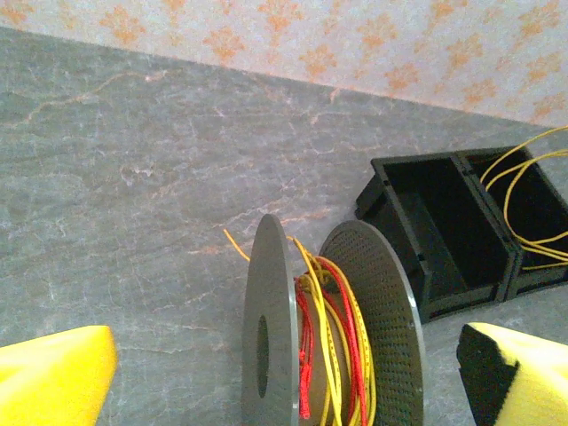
The perforated flange seen at (371, 266) stays where it is. Does the black two-compartment bin seen at (421, 200) need to move up or down in the image to get there?

down

Depth from the camera, the perforated flange seen at (371, 266) as reference: is the black two-compartment bin seen at (421, 200) closer or farther?

farther

Is the end effector positioned to the left of the perforated flange seen at (371, 266)? Yes or no?

yes

Which way — left or right — should the gripper slide to line up with the black two-compartment bin seen at (421, 200)?

right

